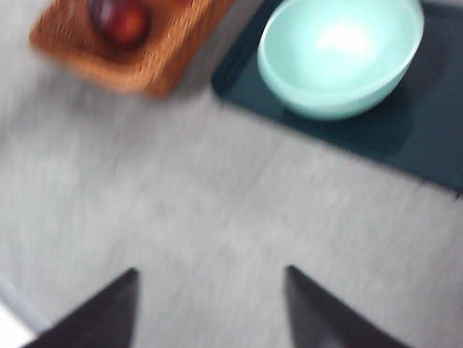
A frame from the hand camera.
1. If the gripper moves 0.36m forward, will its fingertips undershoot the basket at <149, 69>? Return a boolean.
False
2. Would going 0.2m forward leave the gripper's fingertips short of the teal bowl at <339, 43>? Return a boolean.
True
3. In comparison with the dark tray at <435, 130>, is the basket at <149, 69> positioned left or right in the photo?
Left
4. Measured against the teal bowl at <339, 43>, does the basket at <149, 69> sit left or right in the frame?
Left
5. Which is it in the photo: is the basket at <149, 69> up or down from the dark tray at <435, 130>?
Up
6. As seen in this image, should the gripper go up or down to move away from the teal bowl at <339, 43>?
Down
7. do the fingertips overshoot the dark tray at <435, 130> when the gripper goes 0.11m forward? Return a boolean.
False
